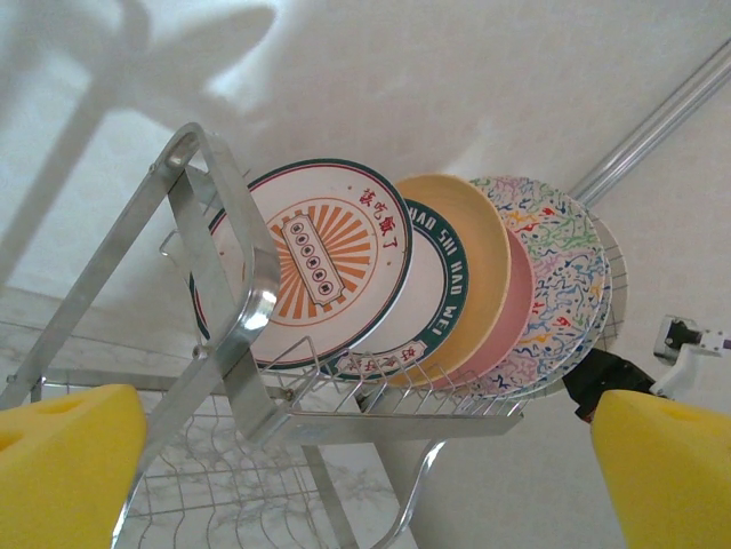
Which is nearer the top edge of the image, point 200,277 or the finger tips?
point 200,277

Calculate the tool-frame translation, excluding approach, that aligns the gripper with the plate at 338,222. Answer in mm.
left by 26 millimetres, down by 68 millimetres

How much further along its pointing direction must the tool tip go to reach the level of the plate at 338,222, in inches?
10.2 inches

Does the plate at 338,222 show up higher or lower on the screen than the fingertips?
higher

